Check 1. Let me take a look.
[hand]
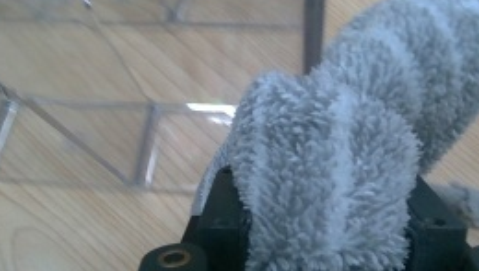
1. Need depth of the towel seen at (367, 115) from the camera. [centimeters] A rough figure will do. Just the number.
8
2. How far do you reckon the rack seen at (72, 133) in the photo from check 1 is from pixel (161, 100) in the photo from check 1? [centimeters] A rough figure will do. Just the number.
5
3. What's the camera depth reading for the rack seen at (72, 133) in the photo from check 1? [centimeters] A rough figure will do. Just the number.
21
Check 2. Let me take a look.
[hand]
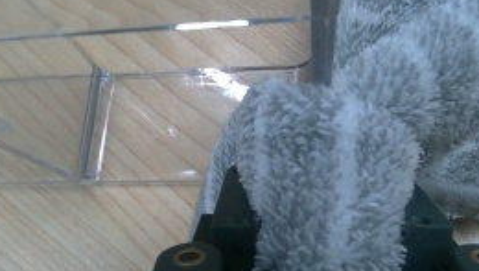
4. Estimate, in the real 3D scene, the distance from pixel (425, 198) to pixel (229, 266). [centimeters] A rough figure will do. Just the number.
4
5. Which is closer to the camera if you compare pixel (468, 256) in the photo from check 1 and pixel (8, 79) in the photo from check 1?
pixel (468, 256) in the photo from check 1
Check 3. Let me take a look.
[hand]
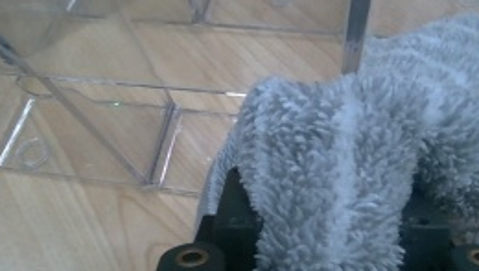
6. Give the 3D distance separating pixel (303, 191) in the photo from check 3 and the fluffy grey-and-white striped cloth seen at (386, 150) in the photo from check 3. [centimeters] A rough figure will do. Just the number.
2
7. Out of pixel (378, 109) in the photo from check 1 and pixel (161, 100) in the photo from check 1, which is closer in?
pixel (378, 109) in the photo from check 1
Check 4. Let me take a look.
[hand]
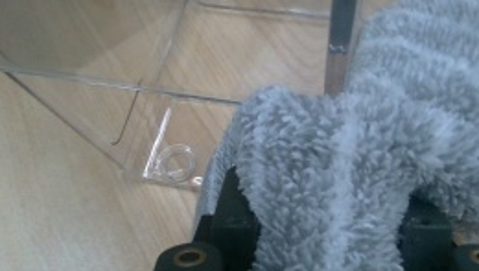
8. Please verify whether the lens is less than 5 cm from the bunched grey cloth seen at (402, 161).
no
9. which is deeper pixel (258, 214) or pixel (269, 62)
pixel (269, 62)
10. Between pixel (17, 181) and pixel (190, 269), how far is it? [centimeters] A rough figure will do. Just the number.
15
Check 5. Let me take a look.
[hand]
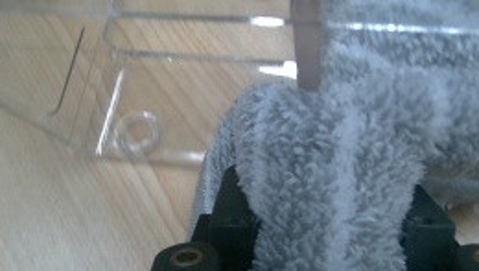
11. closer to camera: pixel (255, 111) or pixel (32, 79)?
pixel (255, 111)
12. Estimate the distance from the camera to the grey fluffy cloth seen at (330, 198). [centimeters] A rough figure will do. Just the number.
7
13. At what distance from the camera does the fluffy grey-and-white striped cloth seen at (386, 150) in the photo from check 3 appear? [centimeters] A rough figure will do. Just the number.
8
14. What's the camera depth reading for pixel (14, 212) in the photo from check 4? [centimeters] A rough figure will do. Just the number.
18
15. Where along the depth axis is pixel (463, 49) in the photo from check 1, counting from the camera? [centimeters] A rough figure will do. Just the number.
9
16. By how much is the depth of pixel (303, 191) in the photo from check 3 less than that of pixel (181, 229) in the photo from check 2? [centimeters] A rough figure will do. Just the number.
5
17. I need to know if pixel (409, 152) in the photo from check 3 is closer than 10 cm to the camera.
yes
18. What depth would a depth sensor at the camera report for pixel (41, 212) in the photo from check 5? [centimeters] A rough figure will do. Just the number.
14
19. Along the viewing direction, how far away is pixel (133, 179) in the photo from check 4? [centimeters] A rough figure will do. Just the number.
18
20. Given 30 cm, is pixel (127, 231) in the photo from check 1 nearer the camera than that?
yes
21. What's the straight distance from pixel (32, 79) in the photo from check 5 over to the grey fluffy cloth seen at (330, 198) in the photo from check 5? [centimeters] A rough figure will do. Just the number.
14
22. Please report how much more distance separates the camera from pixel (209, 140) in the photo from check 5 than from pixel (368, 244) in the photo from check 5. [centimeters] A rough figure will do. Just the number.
7
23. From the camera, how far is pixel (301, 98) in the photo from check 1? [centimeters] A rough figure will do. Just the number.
9
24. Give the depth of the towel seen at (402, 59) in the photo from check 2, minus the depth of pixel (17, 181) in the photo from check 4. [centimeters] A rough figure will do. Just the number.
-10
